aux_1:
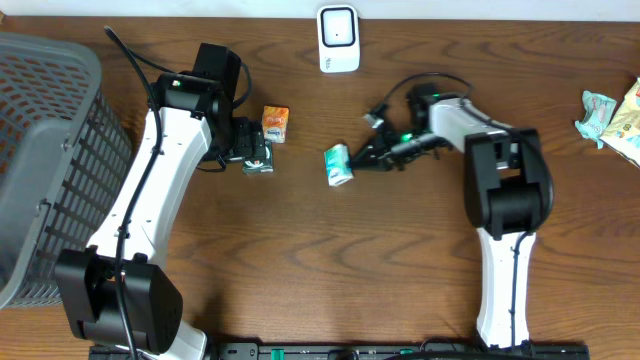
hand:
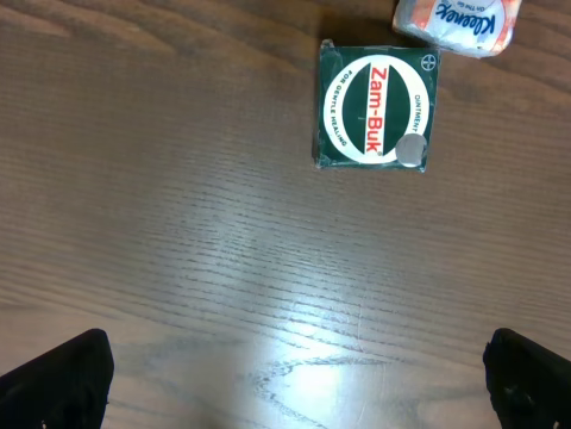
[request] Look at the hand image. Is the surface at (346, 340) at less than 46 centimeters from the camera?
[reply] Yes.
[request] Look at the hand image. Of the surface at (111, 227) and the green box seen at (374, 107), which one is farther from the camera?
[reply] The surface at (111, 227).
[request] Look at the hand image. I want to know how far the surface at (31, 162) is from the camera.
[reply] 24.4 centimeters.
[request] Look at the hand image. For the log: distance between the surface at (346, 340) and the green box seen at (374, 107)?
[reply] 15.7 centimeters.
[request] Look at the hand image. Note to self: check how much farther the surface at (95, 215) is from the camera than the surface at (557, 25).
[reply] 4.5 centimeters.
